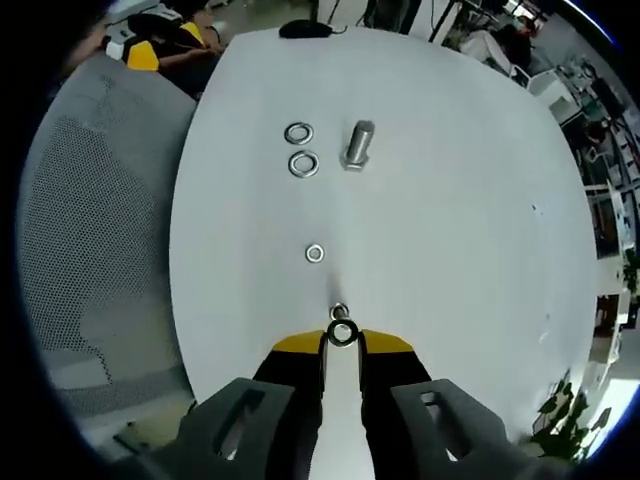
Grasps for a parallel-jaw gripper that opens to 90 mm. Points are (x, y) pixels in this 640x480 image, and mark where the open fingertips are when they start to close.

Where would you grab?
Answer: [[337, 141], [380, 148]]

